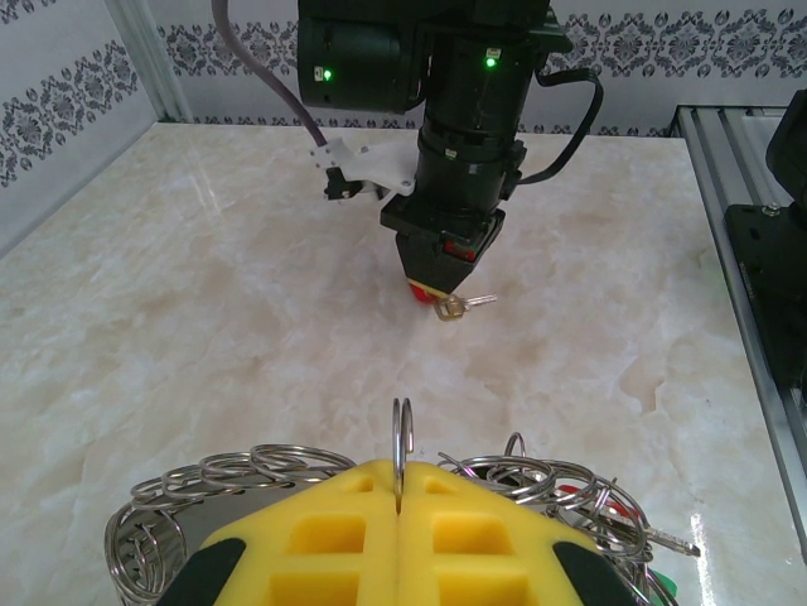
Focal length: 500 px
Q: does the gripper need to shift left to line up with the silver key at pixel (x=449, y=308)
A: No.
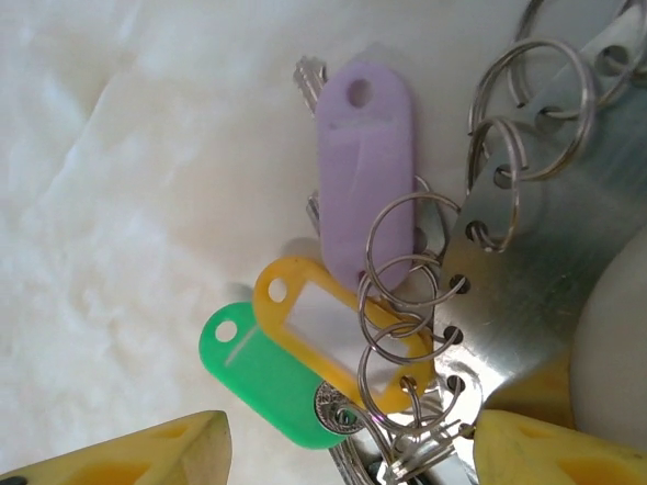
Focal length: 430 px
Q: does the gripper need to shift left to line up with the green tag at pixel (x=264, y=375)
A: Yes.
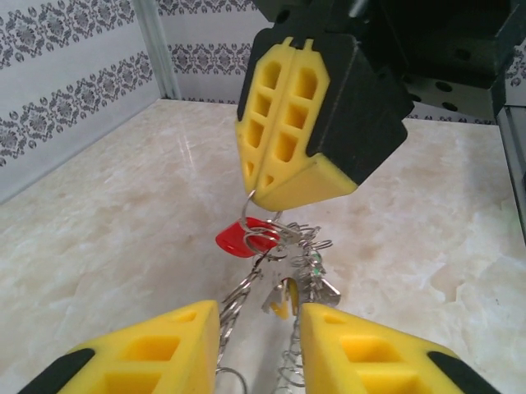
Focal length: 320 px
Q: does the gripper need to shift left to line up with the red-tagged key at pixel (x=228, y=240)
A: Yes.
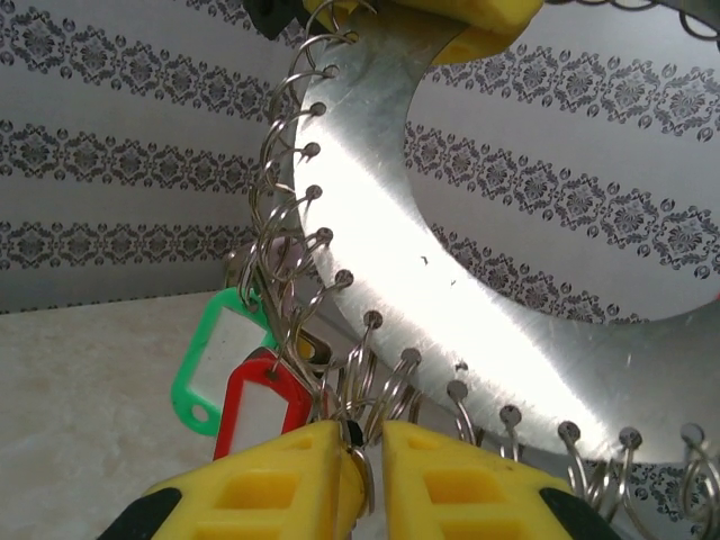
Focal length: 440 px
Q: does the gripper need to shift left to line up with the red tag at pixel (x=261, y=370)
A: Yes.
